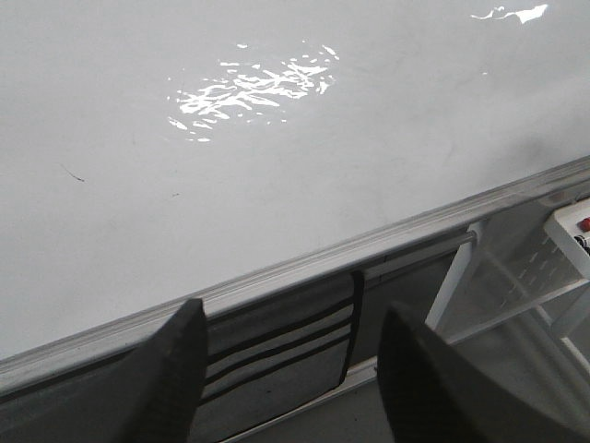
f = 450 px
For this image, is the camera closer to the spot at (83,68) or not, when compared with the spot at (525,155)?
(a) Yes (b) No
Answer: (a) Yes
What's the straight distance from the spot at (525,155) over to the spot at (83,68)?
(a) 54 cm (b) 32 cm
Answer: (b) 32 cm
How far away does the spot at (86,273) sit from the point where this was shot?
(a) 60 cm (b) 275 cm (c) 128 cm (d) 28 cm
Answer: (d) 28 cm
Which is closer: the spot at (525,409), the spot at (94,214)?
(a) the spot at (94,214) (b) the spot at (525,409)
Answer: (b) the spot at (525,409)
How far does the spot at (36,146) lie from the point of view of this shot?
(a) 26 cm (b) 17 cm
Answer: (a) 26 cm
